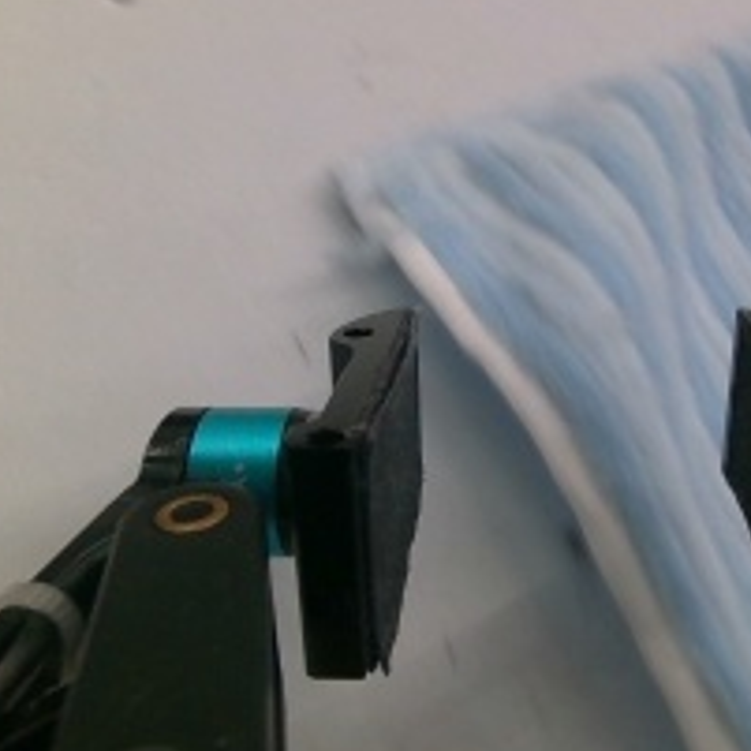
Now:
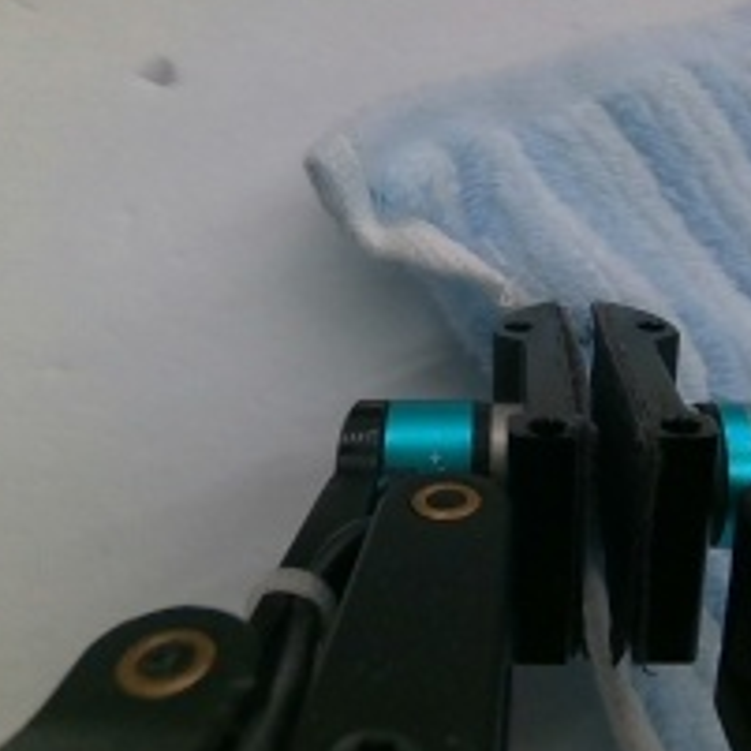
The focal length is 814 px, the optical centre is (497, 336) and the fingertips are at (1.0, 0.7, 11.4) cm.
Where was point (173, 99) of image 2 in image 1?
[131, 15]
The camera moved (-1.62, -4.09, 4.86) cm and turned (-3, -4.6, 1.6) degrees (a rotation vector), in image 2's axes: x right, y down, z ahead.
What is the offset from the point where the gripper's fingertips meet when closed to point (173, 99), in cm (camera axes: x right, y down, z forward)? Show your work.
Same point in image 1: (131, 15)
Lens distortion: small
Corrected for the turn = (131, 15) rotated by (3, 4.6, -1.6) degrees = (191, -14)
Shift in y = -14 − 99 = -113 px
Pixels from centre = -14 − 336 = -350 px
Depth = (focal length × move down − pixels from centre × move ahead) ÷ shift = (814 × (-4.09) − (-350) × 4.86) ÷ (-113) = (-3329.26 − (-1701)) ÷ (-113) = -1628.26 ÷ (-113) = 14.4 cm
Right of the camera = (x − centre x) × depth ÷ focal length = (173 − 497) × 14.4 ÷ 814 = -5.7 cm
Down from the camera = (y − centre y) × depth ÷ focal length = (99 − 336) × 14.4 ÷ 814 = -4.2 cm
From the fingertips = (right, down, depth) − fingertips = (-5.7, -4.2, 14.4) − (1.0, 0.7, 11.4) = (-6.7, -4.9, 3.0) cm
Between the fingers? no
